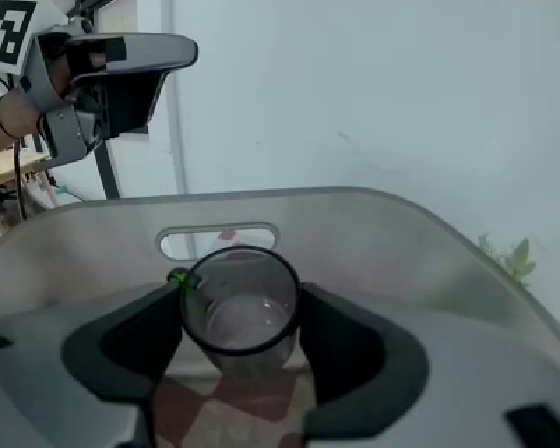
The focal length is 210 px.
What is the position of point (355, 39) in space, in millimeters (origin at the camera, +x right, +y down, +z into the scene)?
(194, -406, 367)

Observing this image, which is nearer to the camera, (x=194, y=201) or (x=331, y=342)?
(x=331, y=342)

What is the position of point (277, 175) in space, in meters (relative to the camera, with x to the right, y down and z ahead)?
(-0.006, -0.144, 0.613)

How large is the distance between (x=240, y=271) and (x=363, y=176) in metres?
0.529

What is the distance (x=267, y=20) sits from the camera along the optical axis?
1.228 ft

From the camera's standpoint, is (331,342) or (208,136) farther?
(208,136)

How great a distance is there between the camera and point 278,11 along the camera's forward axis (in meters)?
0.357

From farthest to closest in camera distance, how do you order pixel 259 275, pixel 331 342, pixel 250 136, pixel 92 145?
pixel 250 136, pixel 92 145, pixel 259 275, pixel 331 342

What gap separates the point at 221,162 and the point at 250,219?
569mm

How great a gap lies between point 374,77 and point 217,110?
17.35 inches

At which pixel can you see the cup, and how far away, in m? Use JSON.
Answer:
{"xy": [242, 295], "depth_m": 0.105}

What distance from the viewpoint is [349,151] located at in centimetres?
52.3

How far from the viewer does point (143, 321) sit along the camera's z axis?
0.063 m

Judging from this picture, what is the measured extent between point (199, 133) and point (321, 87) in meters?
0.405

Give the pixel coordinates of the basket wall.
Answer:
(393,225)

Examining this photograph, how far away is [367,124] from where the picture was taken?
1.556 ft

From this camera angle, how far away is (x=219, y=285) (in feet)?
0.332

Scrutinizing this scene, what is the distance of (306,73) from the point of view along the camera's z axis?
0.438m

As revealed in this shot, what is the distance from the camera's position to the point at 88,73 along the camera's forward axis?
3.73 inches
